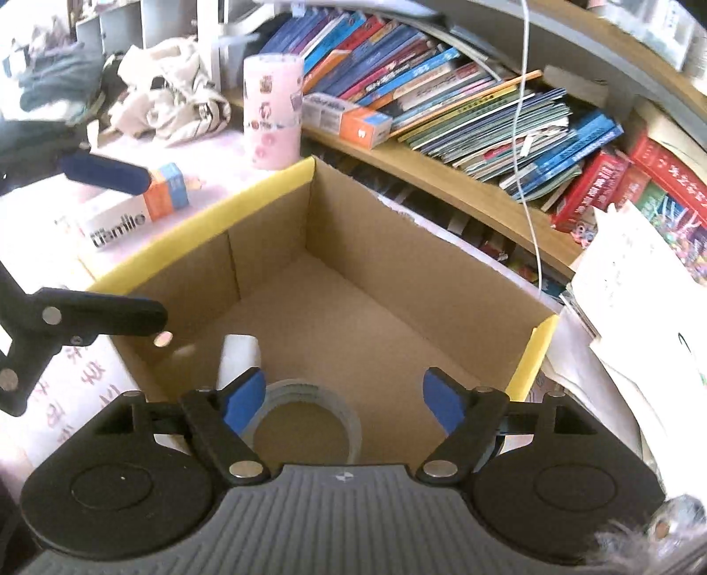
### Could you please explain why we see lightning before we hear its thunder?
Light travels through air much faster than sound does.

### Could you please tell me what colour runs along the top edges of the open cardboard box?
Yellow

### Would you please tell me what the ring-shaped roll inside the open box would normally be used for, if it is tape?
Tape is normally used for sticking things together or sealing packages.

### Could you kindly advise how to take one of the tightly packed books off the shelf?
Gently, while steadying its neighbours

### Next, the distance between the cardboard box near 397,283 and the point near 238,358. In cm, please. Leave out the unit.
15.1

